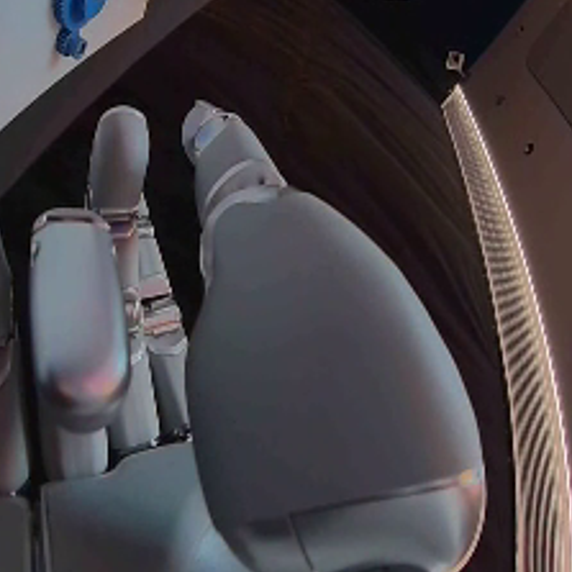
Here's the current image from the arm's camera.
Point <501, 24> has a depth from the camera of 95.1 inches.
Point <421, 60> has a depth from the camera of 95.9 inches.
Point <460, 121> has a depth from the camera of 93.7 inches.
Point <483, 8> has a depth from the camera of 92.9 inches.
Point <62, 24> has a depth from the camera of 7.4 inches.
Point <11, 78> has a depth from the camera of 6.9 inches.
